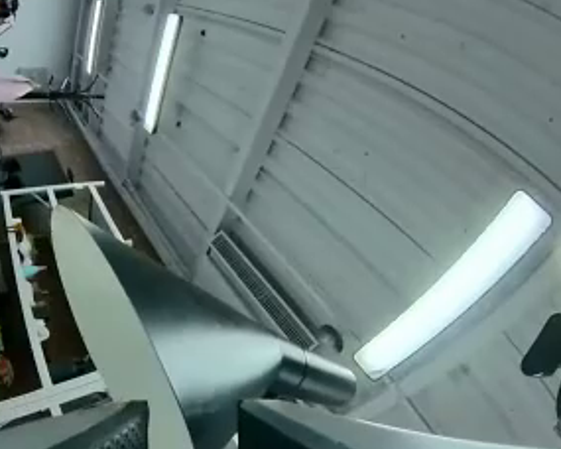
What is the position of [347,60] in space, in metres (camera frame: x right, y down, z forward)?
(0.473, -1.060, 1.910)

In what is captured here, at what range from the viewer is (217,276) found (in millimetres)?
2517

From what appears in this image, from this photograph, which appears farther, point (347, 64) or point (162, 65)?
point (162, 65)

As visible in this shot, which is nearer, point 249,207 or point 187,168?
point 249,207

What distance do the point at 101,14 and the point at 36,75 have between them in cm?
192.5

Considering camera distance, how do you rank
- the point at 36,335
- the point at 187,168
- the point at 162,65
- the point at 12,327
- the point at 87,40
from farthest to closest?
the point at 87,40 > the point at 187,168 > the point at 162,65 > the point at 12,327 > the point at 36,335

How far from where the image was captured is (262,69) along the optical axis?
7.710 ft

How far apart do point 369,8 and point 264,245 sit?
1.874 meters

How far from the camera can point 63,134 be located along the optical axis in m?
4.157

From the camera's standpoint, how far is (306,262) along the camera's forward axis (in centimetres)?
230.7

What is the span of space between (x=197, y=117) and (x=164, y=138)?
0.628m

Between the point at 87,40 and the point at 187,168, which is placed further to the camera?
the point at 87,40

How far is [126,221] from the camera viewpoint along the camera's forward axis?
3251 millimetres

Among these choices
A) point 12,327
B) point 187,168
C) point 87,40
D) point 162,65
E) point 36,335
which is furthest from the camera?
point 87,40

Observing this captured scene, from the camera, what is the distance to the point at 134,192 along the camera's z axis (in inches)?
150.04

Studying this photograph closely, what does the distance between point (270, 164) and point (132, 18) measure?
3.398 metres

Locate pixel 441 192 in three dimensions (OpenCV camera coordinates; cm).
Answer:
(90.3, -18.8, 168.1)

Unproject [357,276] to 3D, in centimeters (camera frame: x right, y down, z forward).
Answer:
(52.3, 34.2, 205.0)

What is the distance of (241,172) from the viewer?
93.65 inches

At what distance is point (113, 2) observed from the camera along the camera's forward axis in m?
3.748

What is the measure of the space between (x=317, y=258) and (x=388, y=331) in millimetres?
838

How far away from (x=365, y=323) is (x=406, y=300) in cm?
34.1

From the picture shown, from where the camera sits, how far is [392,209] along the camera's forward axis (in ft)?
6.137
